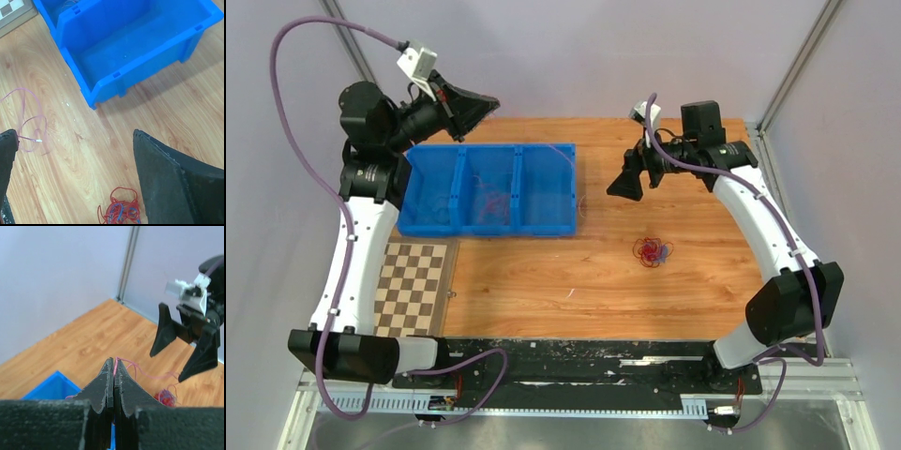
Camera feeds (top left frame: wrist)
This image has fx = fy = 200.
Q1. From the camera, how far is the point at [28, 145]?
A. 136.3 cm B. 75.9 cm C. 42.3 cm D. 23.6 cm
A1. C

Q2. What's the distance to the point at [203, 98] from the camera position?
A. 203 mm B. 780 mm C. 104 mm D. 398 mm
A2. D

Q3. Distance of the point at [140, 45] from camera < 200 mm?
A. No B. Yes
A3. A

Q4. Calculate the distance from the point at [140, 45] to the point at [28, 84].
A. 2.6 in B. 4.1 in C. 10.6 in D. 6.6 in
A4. C

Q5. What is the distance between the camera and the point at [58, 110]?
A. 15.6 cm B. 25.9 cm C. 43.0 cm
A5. C

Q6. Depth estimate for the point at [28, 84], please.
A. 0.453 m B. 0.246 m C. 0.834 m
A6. A

